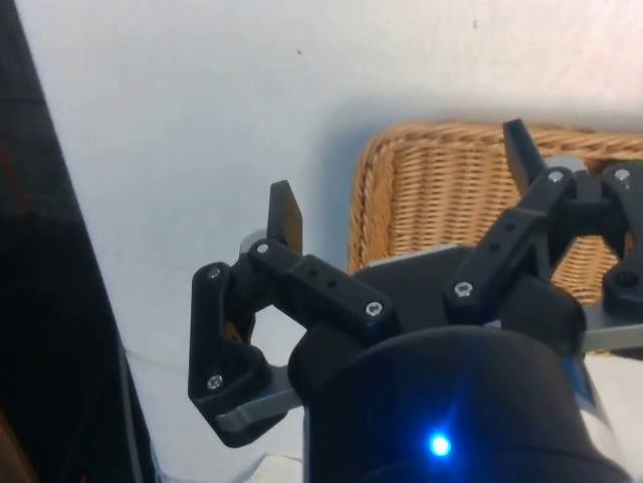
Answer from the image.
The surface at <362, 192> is 0.065 m above the table.
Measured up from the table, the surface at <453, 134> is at 0.060 m.
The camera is 0.395 m above the table.
